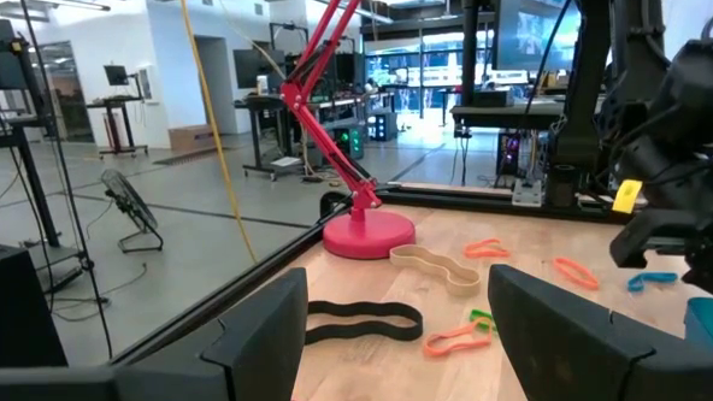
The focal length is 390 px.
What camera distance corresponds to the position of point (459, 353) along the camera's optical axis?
0.356 m

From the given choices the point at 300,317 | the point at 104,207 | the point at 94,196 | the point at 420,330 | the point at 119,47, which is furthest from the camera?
the point at 119,47

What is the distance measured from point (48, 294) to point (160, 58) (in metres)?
4.361

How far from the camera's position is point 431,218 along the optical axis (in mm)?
712

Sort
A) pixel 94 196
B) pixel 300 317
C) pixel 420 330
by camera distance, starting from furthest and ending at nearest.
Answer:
1. pixel 94 196
2. pixel 420 330
3. pixel 300 317

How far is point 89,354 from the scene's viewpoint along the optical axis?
1.565 metres

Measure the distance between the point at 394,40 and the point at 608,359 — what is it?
5003 millimetres

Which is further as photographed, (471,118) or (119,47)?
(119,47)

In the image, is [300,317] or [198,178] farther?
[198,178]

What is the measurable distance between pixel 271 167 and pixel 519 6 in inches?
145.87

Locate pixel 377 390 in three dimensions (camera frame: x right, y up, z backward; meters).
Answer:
(0.017, -0.157, -0.316)

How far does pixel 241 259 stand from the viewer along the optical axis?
7.970 feet

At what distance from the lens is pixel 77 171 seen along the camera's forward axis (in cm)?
470.7

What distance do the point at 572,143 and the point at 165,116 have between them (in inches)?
231.12

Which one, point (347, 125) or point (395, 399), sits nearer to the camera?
point (395, 399)

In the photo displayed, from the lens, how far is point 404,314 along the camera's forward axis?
1.350ft

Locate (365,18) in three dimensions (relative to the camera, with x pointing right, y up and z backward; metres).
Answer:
(0.108, 2.154, -4.663)

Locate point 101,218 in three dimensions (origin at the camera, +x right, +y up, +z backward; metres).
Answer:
(-2.109, -0.151, -3.221)

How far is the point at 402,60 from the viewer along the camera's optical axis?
467.2 cm

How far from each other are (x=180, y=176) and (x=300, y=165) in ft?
4.610

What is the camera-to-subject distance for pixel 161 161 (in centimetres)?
520.5

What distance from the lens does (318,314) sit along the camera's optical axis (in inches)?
16.71

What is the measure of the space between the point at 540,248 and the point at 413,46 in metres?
4.497
